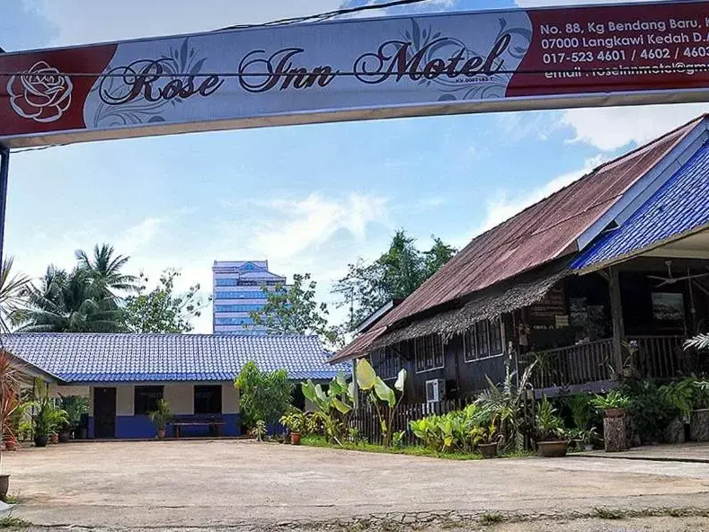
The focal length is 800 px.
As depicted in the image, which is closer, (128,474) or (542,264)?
(128,474)

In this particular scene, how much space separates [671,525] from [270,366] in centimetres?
2567

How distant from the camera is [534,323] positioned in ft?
46.0

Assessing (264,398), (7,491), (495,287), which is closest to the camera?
(7,491)

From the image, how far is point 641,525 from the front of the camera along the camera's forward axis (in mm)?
4706

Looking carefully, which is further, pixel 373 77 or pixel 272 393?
pixel 272 393

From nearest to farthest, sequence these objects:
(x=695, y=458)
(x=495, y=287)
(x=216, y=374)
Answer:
1. (x=695, y=458)
2. (x=495, y=287)
3. (x=216, y=374)

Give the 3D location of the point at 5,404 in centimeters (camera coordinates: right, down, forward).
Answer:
(-666, 265, 1531)

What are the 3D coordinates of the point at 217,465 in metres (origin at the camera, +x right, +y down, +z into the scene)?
(-1.97, 2.87, 11.52)

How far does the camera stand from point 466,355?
16790mm

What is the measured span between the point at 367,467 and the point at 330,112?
506 centimetres

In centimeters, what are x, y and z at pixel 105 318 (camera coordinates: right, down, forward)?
(-1127, 238, 3626)

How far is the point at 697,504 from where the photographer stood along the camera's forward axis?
5259 mm

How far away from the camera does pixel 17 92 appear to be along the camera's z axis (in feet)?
22.5

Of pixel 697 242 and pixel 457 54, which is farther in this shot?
pixel 697 242

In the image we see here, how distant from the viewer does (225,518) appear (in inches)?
205

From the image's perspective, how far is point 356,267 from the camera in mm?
38598

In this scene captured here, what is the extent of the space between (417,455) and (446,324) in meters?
2.58

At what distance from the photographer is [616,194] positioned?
13.2m

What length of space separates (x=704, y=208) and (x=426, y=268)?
2564 cm

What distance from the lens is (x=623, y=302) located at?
1395 centimetres

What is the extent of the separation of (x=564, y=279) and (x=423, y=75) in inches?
323

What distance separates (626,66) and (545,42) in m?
0.71
